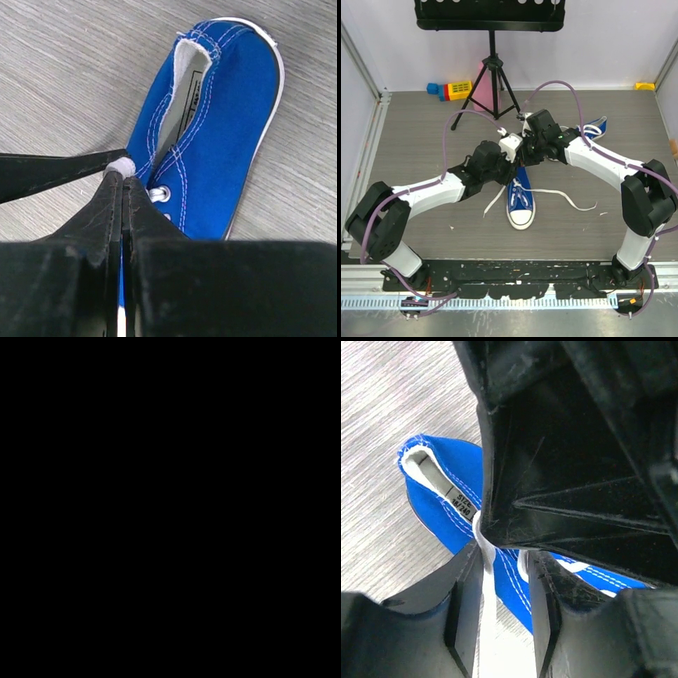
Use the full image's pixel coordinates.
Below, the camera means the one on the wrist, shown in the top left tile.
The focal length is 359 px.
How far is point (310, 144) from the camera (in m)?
0.21
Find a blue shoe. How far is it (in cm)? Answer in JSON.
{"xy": [216, 130], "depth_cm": 19.6}
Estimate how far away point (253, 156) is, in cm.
20.7
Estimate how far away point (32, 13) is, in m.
0.28
